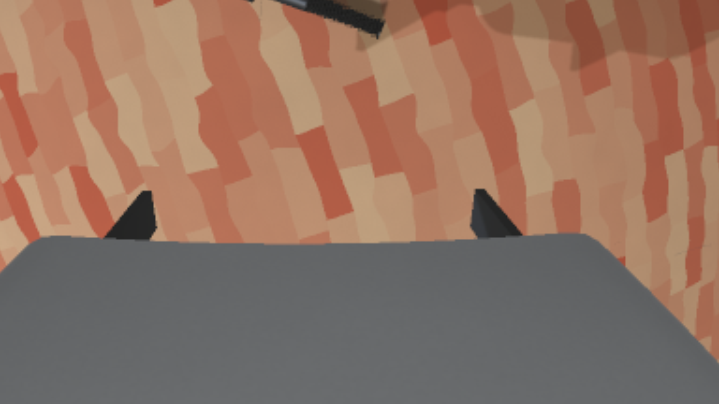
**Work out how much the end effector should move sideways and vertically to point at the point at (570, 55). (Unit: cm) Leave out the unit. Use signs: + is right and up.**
13, 4

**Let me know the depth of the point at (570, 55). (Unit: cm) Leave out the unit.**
21

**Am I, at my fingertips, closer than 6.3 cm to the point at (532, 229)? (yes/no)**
no

